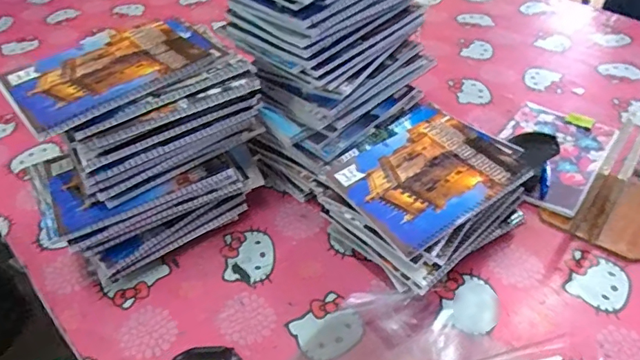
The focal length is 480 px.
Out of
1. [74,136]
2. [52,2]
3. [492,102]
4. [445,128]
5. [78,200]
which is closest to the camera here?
[74,136]

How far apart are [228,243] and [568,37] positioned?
0.83 meters

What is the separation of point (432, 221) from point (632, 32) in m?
0.81

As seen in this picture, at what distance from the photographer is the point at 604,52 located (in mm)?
962

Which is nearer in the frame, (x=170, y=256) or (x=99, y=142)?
(x=99, y=142)

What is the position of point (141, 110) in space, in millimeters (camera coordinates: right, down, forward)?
(-188, -73, 507)

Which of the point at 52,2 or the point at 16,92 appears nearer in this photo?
the point at 16,92

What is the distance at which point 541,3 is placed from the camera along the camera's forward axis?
111.3 cm

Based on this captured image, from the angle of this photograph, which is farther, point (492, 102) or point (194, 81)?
point (492, 102)

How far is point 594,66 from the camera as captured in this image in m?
0.93

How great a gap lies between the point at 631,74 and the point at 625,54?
69 mm

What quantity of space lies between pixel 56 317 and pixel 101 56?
0.32 m

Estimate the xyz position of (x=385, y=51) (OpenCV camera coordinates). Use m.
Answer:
(0.085, -0.166, 0.617)

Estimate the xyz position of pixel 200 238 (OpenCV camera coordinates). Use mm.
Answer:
(-159, 77, 643)

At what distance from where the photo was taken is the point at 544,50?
98.3 cm

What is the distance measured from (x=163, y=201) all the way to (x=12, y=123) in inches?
18.60

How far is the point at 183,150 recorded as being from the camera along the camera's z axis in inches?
21.57

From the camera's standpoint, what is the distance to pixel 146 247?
0.59 metres

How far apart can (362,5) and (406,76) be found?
0.13 meters

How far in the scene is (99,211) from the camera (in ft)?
1.78

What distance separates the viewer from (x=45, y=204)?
1.864ft

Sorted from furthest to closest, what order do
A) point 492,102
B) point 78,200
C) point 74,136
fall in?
1. point 492,102
2. point 78,200
3. point 74,136

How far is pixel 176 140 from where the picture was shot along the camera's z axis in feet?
1.75
